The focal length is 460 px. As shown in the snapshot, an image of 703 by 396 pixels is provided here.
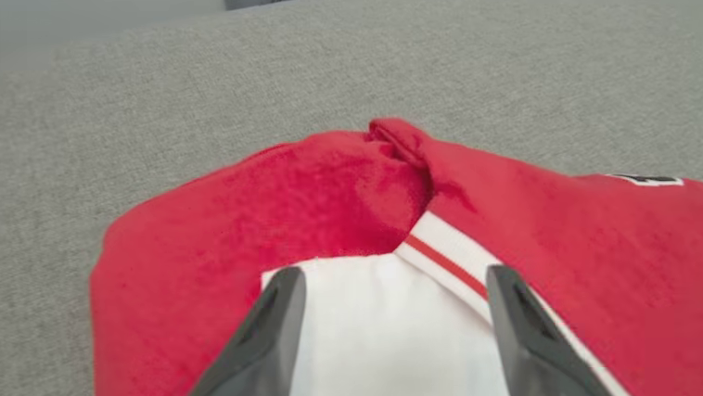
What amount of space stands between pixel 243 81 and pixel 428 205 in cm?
12.8

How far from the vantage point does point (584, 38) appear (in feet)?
0.926

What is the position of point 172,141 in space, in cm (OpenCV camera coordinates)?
(-7.4, -2.3, 20.0)

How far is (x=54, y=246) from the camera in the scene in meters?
0.166

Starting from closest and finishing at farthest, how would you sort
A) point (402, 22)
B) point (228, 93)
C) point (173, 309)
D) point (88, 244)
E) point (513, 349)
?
point (513, 349) < point (173, 309) < point (88, 244) < point (228, 93) < point (402, 22)

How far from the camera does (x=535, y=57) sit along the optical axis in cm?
26.1

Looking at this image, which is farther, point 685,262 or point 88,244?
point 88,244

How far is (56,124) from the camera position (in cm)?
20.5

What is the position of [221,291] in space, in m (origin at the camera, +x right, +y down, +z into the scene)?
(-0.036, 0.027, 0.134)

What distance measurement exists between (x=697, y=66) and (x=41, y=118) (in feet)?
1.221

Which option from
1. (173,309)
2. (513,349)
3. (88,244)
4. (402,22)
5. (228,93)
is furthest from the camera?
(402,22)

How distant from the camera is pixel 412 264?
133 millimetres

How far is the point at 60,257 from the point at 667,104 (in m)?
0.300

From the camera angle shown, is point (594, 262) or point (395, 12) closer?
point (594, 262)

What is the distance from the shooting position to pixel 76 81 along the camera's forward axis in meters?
0.226

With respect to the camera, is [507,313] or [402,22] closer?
[507,313]

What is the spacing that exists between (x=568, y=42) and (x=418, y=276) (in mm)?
223

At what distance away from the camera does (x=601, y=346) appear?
0.121 m

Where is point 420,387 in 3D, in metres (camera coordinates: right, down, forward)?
(0.018, 0.048, 0.114)

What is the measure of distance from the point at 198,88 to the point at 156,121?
2.7 cm

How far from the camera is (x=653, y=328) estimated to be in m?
0.123

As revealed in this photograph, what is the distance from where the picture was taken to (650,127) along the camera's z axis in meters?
0.229

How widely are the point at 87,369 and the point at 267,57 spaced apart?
165mm
